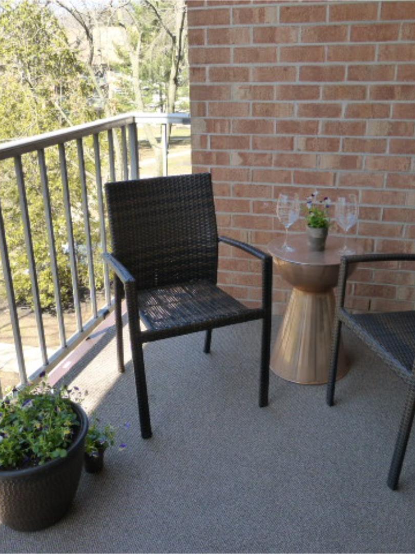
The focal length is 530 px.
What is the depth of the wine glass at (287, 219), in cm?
223.1
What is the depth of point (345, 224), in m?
2.137
